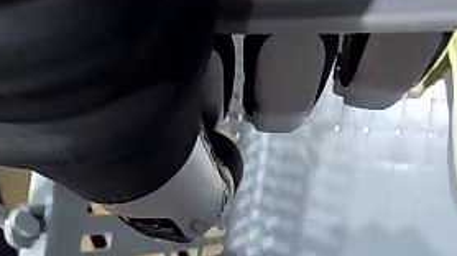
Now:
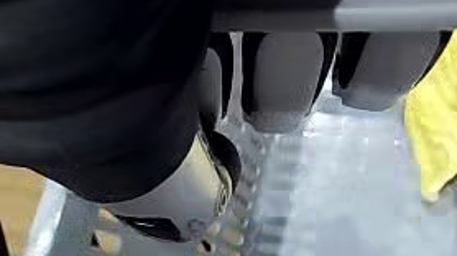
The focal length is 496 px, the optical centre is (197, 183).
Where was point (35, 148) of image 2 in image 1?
on the gripper
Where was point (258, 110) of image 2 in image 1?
on the gripper
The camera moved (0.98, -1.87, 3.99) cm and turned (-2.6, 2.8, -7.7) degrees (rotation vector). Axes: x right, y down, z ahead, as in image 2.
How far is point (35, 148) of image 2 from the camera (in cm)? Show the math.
Match in image 1: it moves with the camera, so can't triangulate
Depth by eye ≈ 6.3 cm
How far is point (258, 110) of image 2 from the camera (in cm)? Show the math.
Match in image 1: it moves with the camera, so can't triangulate
Depth by eye ≈ 10.3 cm
